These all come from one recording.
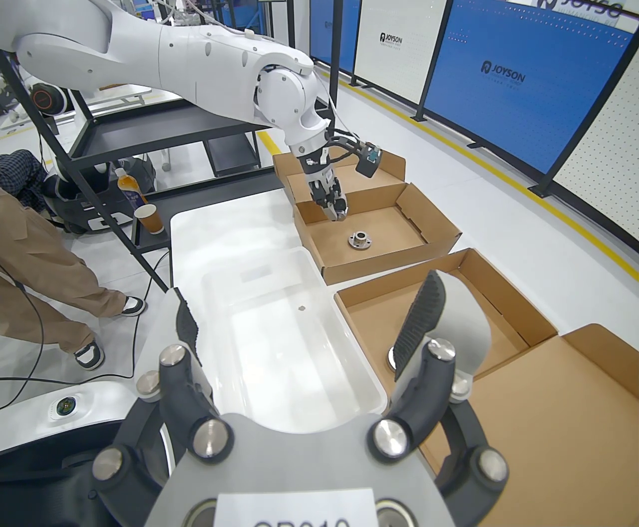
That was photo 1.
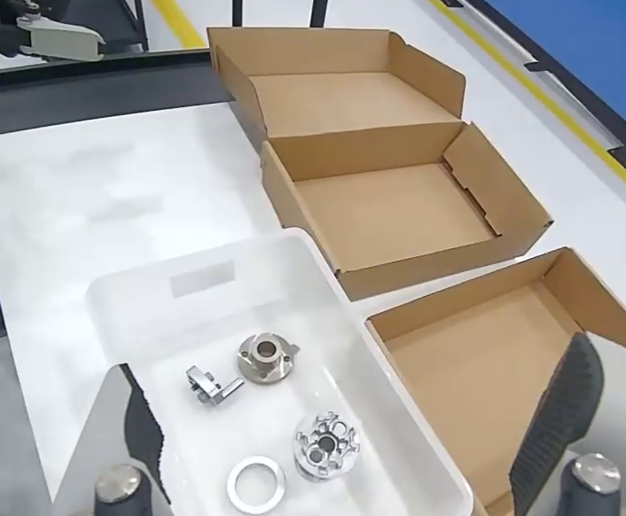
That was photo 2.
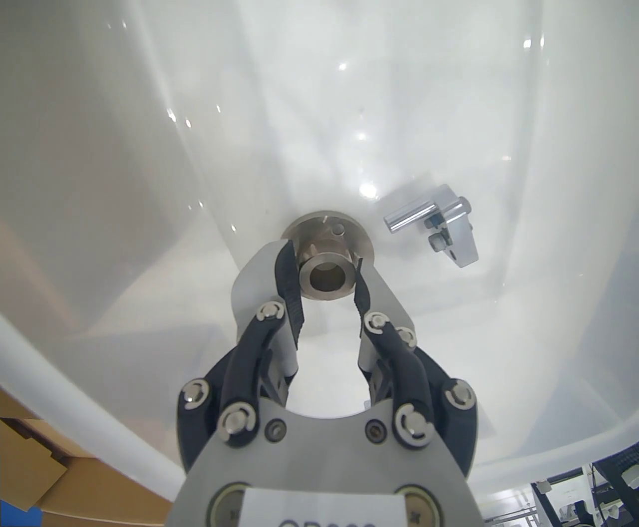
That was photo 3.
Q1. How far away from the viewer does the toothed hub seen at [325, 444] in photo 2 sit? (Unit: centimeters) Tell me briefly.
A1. Close to 37.0 centimeters.

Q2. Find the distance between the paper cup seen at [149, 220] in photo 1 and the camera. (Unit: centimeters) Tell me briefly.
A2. Roughly 87.0 centimeters from the viewpoint.

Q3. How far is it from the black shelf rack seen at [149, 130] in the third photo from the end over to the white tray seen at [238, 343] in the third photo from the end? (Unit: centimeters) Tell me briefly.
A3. Approximately 74.4 centimeters.

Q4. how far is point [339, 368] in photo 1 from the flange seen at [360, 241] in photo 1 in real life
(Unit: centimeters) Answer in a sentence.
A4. They're about 28.4 centimeters apart.

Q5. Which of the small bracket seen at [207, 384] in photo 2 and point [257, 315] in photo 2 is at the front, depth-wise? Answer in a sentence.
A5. The small bracket seen at [207, 384] in photo 2 is in front.

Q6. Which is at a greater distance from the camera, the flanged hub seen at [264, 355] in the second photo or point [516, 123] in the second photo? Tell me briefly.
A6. Point [516, 123] in the second photo.

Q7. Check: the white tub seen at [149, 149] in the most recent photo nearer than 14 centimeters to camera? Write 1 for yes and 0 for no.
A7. 1

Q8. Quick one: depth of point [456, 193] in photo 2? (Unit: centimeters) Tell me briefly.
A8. 64.7 centimeters or so.

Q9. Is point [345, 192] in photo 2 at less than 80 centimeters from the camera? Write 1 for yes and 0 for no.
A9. 1

